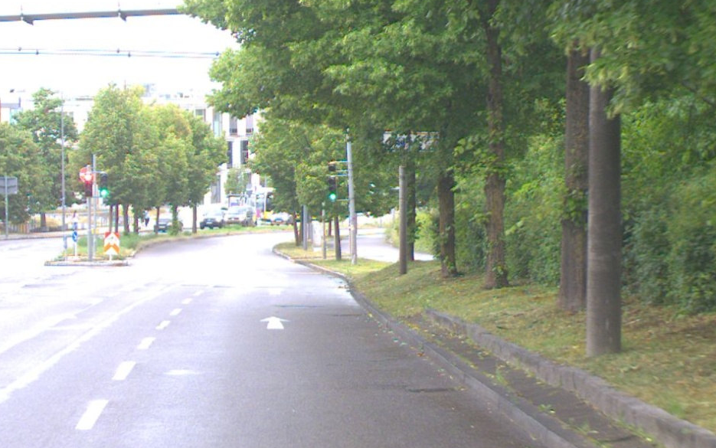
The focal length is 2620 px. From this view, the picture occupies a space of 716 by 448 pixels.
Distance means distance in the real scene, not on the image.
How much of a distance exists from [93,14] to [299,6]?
3160 cm

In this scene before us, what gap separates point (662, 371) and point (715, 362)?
1.45ft

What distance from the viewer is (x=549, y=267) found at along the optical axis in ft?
133

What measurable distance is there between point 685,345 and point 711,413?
5.70 metres

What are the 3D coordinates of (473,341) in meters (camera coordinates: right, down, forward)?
(1.31, 1.31, 29.61)

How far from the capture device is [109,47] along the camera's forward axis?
66364 millimetres

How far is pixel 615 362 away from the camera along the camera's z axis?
21305 mm

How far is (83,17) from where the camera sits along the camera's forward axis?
7036 centimetres

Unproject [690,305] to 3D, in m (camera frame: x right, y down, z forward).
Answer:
(3.47, 0.84, 27.40)

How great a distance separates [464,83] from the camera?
45.3m

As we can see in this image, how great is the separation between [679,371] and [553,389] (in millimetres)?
1811

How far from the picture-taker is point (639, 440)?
54.3 ft

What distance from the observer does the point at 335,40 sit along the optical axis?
46.8m

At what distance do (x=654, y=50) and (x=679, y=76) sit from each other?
0.56 meters

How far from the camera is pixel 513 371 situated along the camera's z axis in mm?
24236

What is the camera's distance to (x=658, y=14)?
690 inches

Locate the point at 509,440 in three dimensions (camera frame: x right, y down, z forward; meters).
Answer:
(1.07, 1.52, 18.44)
